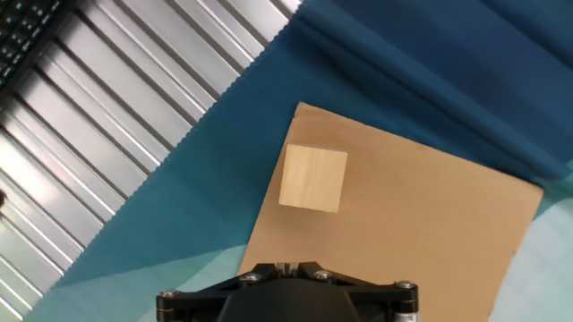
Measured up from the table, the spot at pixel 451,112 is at 2.5 cm.
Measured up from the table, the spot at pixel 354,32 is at 4.8 cm.
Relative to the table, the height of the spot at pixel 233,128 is 0.0 cm.
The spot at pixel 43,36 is 1.5 cm above the table.
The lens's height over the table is 45.8 cm.
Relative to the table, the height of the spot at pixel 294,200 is 6.6 cm.
